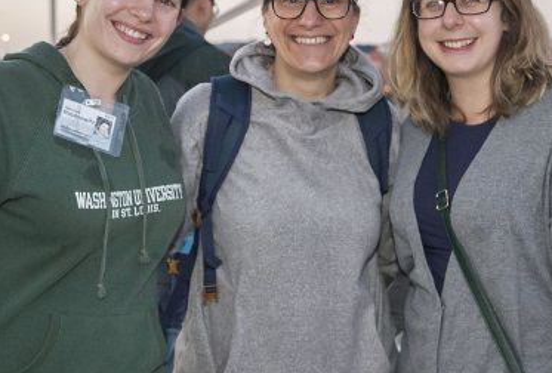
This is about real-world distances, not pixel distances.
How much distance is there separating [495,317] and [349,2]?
0.91 m

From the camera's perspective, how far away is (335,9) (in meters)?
2.06

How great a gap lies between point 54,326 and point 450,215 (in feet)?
3.01

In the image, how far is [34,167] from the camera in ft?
5.31

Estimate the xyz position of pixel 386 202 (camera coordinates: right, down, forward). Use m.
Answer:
(0.29, 0.04, 2.04)

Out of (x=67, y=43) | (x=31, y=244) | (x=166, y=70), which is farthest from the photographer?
(x=166, y=70)

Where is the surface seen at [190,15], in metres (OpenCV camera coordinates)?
(-0.39, -0.77, 3.47)

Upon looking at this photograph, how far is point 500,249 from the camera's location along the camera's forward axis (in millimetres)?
1769

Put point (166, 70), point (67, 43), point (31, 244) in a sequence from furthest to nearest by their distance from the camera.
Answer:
point (166, 70)
point (67, 43)
point (31, 244)

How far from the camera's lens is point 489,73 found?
1.93m

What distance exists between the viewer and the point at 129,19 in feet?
6.01

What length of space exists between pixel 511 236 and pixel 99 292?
921 millimetres

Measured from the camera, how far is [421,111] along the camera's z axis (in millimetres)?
2000

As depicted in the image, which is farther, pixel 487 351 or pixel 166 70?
pixel 166 70

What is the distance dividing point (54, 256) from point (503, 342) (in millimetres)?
1012

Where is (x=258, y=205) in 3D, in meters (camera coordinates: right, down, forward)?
(-0.04, 0.04, 1.92)

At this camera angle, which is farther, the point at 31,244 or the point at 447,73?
the point at 447,73

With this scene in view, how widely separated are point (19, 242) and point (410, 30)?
1.14 metres

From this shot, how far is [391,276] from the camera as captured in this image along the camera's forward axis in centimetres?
215

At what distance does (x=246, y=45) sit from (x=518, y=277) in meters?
0.98

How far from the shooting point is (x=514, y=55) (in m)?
1.88

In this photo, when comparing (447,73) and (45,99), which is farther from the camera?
(447,73)

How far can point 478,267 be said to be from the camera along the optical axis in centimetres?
180
